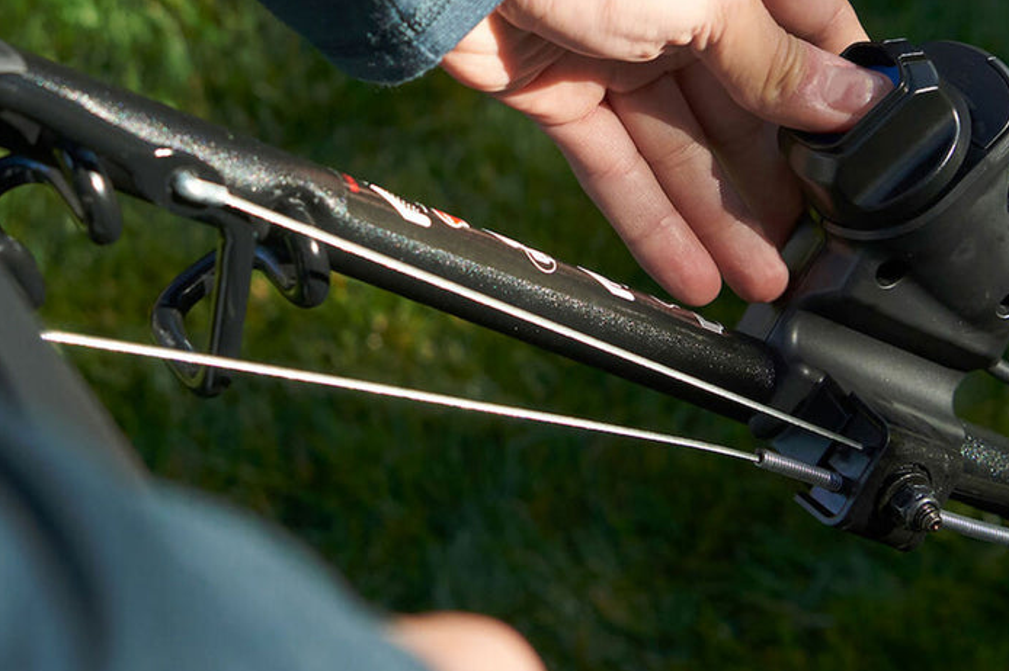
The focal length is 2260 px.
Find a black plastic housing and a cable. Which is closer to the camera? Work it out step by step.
Black plastic housing: pixel (905, 266), depth ≈ 65.8 cm
Cable: pixel (448, 400), depth ≈ 58.1 cm
Compare the depths: 58.1 < 65.8
Closer to the camera: cable
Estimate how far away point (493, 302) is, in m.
0.610
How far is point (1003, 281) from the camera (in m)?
0.663
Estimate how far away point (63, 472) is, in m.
0.373
